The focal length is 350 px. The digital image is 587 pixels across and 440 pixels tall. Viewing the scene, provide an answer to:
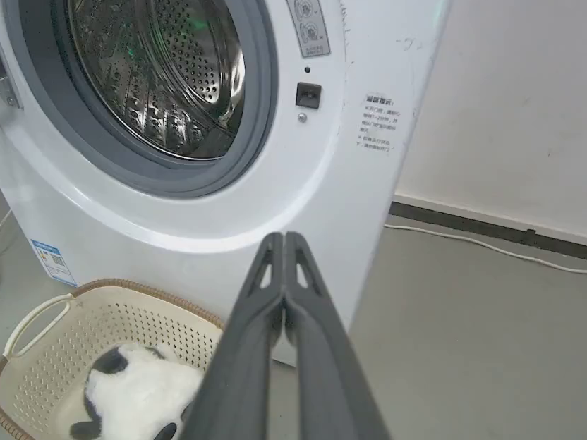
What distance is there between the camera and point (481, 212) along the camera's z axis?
891 millimetres

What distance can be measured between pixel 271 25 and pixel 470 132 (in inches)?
25.41

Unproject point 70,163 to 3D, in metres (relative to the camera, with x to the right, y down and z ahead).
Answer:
(-0.324, -0.082, 0.483)

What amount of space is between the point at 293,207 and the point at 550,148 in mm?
680

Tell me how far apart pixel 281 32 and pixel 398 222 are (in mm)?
729

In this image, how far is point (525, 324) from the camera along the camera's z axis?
720 mm

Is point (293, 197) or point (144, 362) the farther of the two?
point (144, 362)

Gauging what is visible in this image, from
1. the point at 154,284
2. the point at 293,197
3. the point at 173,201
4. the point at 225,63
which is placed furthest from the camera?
the point at 225,63

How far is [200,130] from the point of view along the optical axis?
2.110 ft

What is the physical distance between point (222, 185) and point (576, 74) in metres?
0.718

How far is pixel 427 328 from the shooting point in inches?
27.60

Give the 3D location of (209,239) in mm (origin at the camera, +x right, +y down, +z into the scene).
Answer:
(-118, 27, 477)

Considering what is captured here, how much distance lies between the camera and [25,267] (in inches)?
29.00

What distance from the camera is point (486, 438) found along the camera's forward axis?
0.547 metres

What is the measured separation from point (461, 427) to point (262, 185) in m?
0.509

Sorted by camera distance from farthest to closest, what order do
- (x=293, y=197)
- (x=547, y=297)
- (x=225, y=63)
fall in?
(x=547, y=297), (x=225, y=63), (x=293, y=197)

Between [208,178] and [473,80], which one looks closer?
[208,178]

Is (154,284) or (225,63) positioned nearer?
(154,284)

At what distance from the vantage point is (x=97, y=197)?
506 mm

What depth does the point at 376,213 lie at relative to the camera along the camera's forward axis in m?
0.351

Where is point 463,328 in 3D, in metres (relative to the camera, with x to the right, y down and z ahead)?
(0.342, 0.219, 0.704)

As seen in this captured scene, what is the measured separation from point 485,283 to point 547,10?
552 mm

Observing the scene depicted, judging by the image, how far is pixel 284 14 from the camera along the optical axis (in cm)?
28.9
